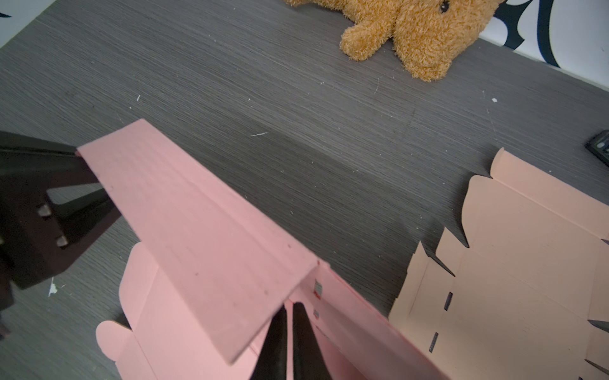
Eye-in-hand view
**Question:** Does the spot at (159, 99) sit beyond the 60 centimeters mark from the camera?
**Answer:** no

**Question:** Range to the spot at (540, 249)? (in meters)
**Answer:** The spot at (540, 249) sits about 0.258 meters away.

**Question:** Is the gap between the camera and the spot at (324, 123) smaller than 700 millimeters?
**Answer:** yes

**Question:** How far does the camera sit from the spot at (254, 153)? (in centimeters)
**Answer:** 29.0 centimeters from the camera.

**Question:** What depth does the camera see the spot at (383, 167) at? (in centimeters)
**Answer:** I'd say 28.7 centimeters.

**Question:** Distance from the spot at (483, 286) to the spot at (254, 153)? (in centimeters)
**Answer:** Close to 31.5 centimeters.

